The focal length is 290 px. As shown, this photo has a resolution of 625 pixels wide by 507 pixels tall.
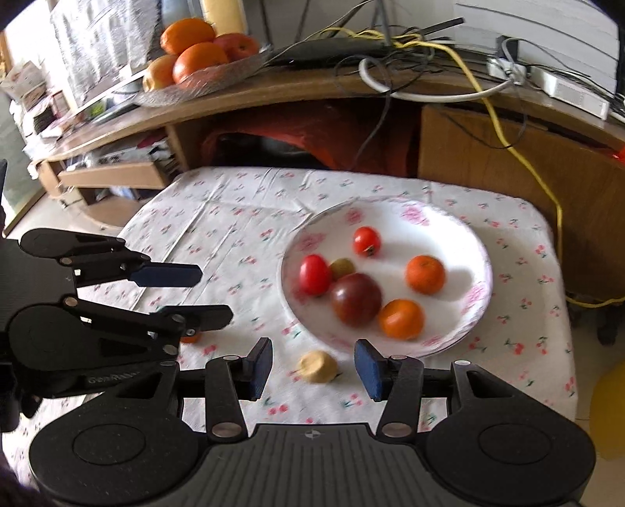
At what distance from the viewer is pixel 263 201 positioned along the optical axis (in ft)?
1.21

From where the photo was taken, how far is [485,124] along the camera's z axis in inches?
9.97

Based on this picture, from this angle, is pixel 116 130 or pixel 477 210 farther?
pixel 116 130

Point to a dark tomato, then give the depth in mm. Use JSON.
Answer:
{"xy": [356, 298], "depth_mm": 210}

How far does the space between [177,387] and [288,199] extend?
0.31 meters

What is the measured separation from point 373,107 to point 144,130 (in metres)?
0.41

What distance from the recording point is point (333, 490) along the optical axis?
38mm

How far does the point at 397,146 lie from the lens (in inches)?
17.60

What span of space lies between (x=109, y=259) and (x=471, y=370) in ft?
0.65

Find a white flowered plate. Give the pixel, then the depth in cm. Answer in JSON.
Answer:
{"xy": [461, 242], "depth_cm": 24.7}

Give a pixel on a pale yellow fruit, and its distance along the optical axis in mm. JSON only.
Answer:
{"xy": [318, 367], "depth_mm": 198}

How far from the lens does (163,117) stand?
1.187 feet

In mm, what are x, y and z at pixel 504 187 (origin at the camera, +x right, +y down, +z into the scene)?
(241, -111, 298)

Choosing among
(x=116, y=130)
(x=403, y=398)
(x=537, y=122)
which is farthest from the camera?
(x=116, y=130)

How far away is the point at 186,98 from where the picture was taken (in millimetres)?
351

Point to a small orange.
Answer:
(191, 337)

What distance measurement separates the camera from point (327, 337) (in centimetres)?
20.9

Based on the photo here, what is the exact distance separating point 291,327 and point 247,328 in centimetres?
4.1

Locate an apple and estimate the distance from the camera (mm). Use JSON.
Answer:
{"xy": [195, 59], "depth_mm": 289}

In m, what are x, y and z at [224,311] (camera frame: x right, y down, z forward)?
(-0.060, 0.024, 0.187)

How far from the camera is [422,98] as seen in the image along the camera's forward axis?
0.816ft

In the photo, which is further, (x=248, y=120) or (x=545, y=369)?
(x=248, y=120)
